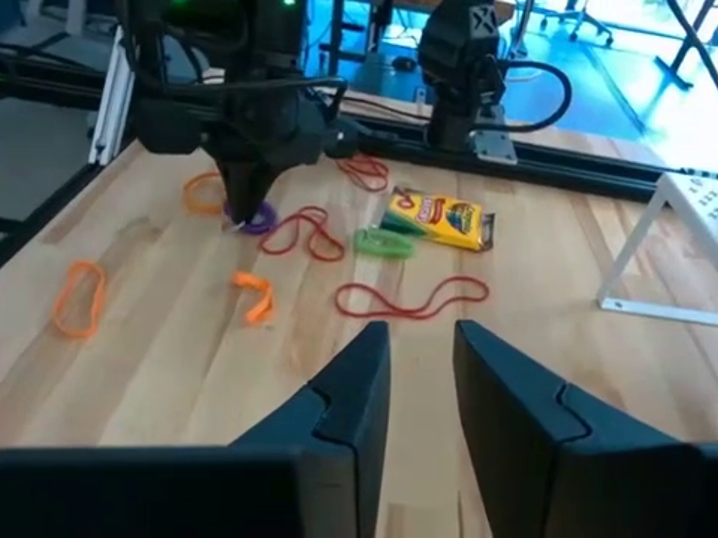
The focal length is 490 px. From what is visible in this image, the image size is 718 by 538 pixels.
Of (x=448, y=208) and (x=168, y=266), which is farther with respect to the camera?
(x=448, y=208)

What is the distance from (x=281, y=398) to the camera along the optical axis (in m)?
0.334

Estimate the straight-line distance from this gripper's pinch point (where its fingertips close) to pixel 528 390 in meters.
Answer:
0.037

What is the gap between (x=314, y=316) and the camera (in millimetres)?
393

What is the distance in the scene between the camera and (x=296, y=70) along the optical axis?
1.222ft

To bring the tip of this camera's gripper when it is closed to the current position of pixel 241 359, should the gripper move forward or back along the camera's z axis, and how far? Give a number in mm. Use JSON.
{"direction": "forward", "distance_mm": 246}

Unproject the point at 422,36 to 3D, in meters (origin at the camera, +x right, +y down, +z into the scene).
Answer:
(0.069, -0.249, 0.516)

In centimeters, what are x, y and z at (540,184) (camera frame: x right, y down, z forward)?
(22.5, -10.5, 59.1)

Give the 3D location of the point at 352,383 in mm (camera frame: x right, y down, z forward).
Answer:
(-1, 17, 75)

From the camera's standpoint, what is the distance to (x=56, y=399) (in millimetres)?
317

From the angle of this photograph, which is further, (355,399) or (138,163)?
(138,163)

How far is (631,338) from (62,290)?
46.7cm

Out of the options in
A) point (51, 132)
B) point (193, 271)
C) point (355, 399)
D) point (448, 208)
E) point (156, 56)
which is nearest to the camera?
point (355, 399)

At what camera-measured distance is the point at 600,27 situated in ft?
13.069

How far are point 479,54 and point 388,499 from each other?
438 mm

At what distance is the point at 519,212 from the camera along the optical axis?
0.537 meters

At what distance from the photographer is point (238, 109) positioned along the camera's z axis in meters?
0.364

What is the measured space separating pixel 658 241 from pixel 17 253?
625 millimetres

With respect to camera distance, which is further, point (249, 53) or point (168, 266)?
point (168, 266)

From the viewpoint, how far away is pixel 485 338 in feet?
0.309

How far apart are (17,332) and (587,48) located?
4.509m

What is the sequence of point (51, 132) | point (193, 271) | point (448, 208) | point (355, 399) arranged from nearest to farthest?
point (355, 399) → point (193, 271) → point (448, 208) → point (51, 132)

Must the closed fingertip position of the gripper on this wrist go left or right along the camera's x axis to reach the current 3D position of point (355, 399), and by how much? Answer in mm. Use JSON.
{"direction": "left", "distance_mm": 17}

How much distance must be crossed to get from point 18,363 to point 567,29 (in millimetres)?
4865

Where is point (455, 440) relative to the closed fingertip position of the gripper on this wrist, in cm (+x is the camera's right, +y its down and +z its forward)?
(4.8, 9.7, 21.5)

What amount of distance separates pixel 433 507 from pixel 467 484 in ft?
0.090

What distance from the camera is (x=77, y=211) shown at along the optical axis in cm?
45.6
